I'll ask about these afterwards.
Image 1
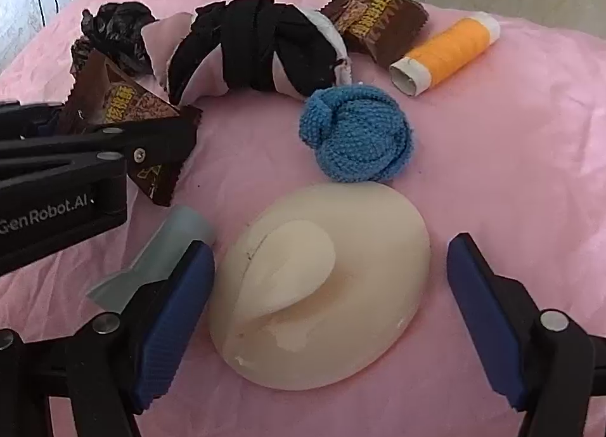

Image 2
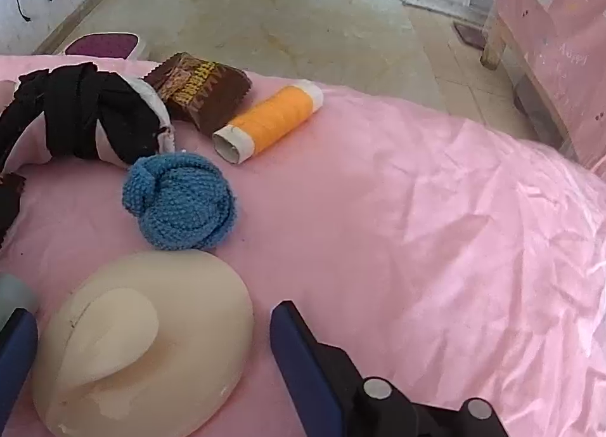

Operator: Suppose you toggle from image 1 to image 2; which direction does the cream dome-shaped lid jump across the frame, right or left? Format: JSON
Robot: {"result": "left"}
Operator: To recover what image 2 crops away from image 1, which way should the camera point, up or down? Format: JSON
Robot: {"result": "down"}
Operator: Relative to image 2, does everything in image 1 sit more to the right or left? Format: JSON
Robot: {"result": "right"}
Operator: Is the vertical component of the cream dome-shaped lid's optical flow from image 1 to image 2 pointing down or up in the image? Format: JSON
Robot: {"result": "down"}
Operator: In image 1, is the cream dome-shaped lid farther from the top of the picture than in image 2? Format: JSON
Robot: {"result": "no"}
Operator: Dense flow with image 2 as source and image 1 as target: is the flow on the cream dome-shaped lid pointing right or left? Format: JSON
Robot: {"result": "right"}
